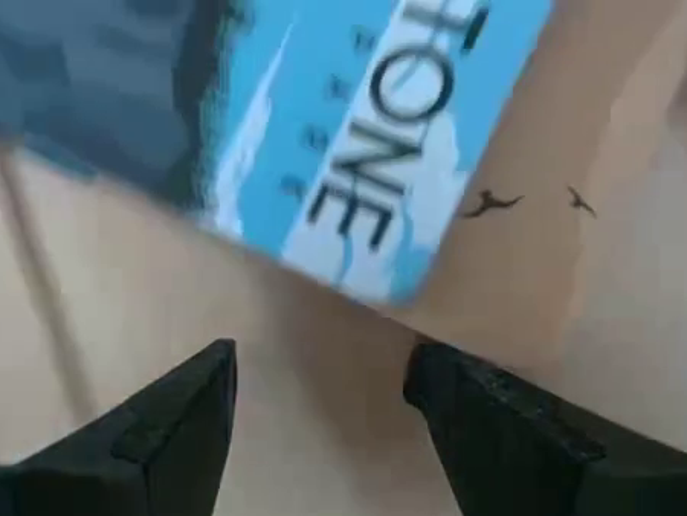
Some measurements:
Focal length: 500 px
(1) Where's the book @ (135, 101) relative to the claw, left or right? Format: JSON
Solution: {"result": "left"}
